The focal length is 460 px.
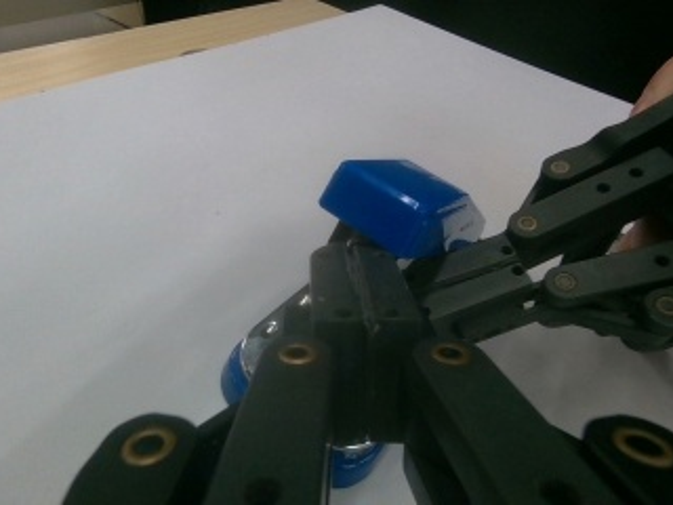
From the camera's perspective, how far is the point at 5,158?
0.20 m

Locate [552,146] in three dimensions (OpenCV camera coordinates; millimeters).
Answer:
(160, -79, 351)

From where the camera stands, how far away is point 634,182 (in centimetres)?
13.3

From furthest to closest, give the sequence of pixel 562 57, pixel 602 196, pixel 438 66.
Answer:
1. pixel 562 57
2. pixel 438 66
3. pixel 602 196

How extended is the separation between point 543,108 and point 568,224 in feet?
1.03

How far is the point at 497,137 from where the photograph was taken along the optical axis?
1.118ft

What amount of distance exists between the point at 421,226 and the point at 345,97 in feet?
0.82

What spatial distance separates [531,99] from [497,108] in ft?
0.18

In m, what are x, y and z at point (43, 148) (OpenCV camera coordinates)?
(-0.146, -0.052, 0.216)

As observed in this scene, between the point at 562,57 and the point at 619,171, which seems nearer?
the point at 619,171

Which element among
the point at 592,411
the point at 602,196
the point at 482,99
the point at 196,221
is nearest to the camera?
the point at 602,196

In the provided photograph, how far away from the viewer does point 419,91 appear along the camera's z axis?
0.37m

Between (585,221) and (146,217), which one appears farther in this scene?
(146,217)

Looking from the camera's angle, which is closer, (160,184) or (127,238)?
(127,238)

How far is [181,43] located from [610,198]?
37.3cm

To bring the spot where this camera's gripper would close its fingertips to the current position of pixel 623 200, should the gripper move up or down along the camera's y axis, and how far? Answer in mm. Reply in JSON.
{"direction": "up", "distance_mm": 22}

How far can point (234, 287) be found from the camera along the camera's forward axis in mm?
183

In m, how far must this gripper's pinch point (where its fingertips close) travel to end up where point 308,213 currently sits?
0.12

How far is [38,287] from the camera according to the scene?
161mm

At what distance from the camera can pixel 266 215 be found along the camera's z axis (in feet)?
0.72

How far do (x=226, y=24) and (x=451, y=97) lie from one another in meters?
0.23

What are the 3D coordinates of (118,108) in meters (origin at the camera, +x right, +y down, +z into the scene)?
(-0.127, -0.084, 0.257)

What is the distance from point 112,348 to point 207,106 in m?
0.18

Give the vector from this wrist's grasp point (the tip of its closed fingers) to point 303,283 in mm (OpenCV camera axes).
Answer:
(-15, 5, 80)

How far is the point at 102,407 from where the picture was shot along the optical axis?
5.39 inches

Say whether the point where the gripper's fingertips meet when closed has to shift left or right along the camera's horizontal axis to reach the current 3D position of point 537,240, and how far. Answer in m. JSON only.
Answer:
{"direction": "right", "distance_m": 0.055}

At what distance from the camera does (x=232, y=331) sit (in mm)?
168
